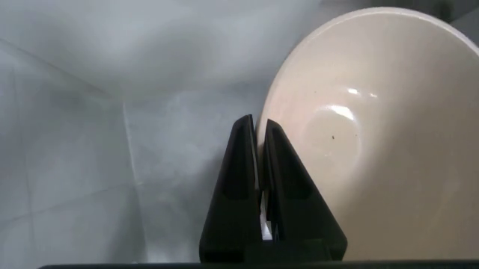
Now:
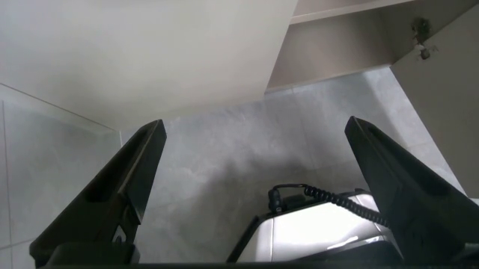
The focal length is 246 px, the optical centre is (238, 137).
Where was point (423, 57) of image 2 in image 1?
hidden
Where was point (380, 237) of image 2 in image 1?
hidden
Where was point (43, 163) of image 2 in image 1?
[54, 134]
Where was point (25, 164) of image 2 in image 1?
[37, 134]
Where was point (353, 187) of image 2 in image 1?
hidden
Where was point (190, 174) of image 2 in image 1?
[195, 150]
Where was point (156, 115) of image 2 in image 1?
[165, 89]
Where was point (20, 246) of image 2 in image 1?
[38, 217]
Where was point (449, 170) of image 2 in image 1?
hidden
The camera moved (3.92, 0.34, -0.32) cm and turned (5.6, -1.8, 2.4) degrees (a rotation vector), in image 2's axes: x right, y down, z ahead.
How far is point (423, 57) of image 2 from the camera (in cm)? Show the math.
In image 1: hidden, so can't triangulate
Depth ~ 55.5 cm
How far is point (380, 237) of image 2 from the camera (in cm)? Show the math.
In image 1: hidden, so can't triangulate
Depth ~ 47.3 cm
